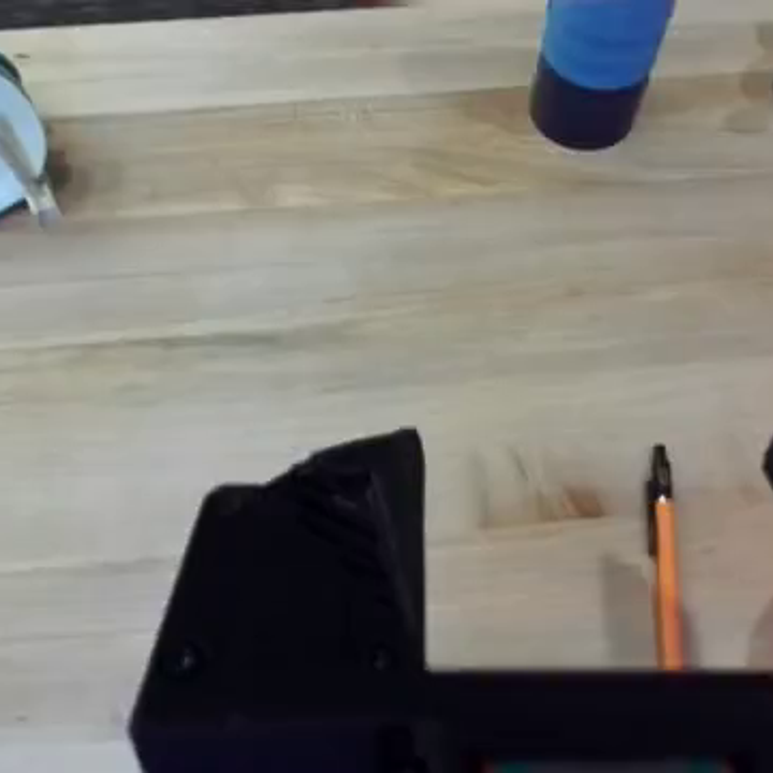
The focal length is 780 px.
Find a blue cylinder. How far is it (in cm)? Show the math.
Pixel: (604, 33)
Edges: (540, 59), (648, 79)
Size in pixels = sqrt((648 - 540)^2 + (79 - 59)^2) = 110 px
Physical size ≈ 6.9 cm
Depth = focal length * physical size / size in pixels = 780 * 6.9 / 110 = 48.9 cm
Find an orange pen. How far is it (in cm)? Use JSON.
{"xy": [662, 471], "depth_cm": 44.4}
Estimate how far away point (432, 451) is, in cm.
45.7
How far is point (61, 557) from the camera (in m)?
0.433
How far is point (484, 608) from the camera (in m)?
0.424
